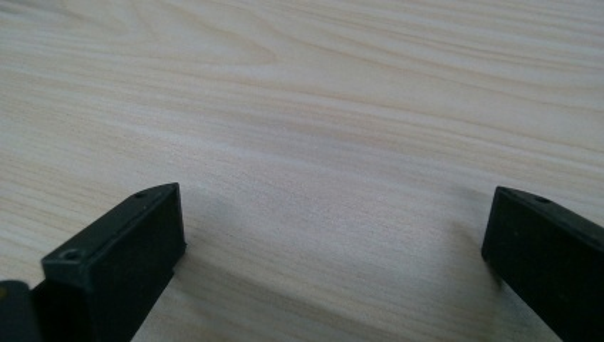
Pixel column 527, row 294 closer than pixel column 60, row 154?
yes

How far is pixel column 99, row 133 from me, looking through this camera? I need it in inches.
4.7

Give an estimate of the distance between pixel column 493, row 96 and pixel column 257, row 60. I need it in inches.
3.9

